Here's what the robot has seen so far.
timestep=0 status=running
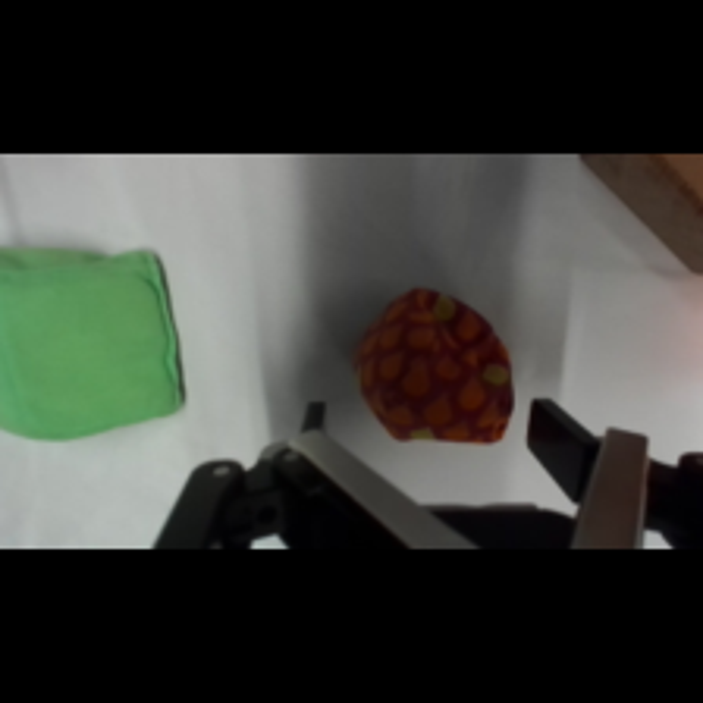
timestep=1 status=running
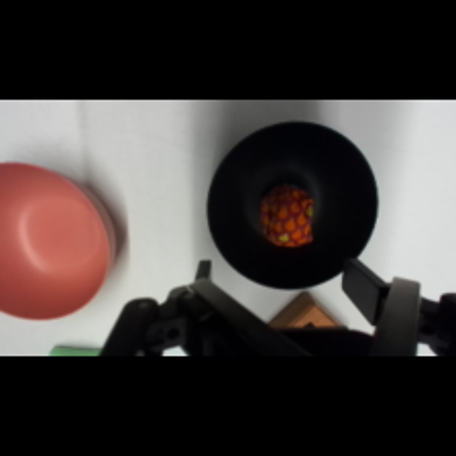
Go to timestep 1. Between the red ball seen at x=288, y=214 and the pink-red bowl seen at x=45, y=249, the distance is 31 cm.
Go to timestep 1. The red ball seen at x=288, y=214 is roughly 6 cm across.
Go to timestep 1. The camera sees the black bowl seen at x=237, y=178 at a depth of 30 cm.
